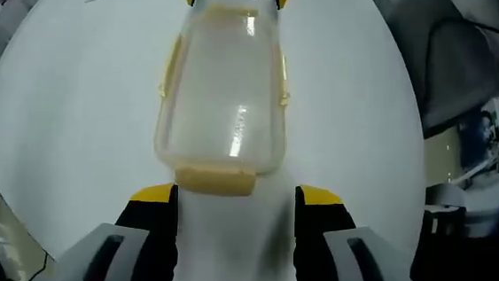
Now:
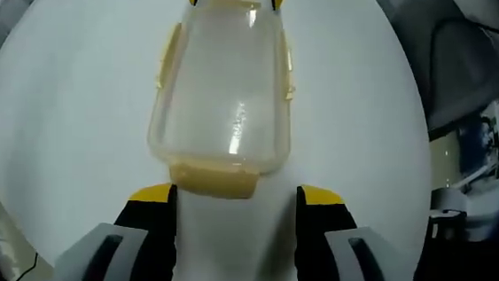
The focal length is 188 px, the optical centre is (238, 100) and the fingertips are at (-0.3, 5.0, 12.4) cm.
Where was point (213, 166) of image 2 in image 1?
[215, 168]
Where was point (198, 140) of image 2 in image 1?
[200, 145]
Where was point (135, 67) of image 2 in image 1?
[139, 76]
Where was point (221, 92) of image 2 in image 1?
[221, 98]
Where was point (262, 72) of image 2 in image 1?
[259, 79]
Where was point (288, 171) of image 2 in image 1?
[285, 170]
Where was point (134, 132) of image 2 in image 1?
[140, 138]
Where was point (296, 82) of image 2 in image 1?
[290, 89]
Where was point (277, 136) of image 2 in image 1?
[274, 139]
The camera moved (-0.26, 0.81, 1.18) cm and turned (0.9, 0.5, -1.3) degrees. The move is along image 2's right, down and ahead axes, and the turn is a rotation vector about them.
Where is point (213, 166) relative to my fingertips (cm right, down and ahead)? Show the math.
In image 1: (215, 168)
Lens distortion: small
Corrected for the turn = (215, 168) rotated by (-0.9, -0.5, 1.3) degrees = (212, 171)
Parallax in y = 171 - 166 = 5 px, too small to triangulate
Depth ≈ 12.9 cm
Right of the camera ≈ -1.7 cm
Down from the camera ≈ 4.8 cm
From the fingertips = (right, down, depth) - fingertips = (-1.7, 4.8, 12.9) - (-0.3, 5.0, 12.4) = (-1.4, -0.2, 0.5) cm
If I closed now, would that point be between the fingertips? yes
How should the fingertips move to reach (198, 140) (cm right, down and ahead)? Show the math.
In image 1: (200, 145)
Lens distortion: small
Corrected for the turn = (200, 145) rotated by (-0.9, -0.5, 1.3) degrees = (197, 147)
Parallax in y = 147 - 140 = 7 px, too small to triangulate
Depth ≈ 14.5 cm
Right of the camera ≈ -3.2 cm
Down from the camera ≈ 3.2 cm
From the fingertips = (right, down, depth) - fingertips = (-3.2, 3.2, 14.5) - (-0.3, 5.0, 12.4) = (-2.9, -1.8, 2.1) cm
If I closed now, would that point be between the fingertips? no
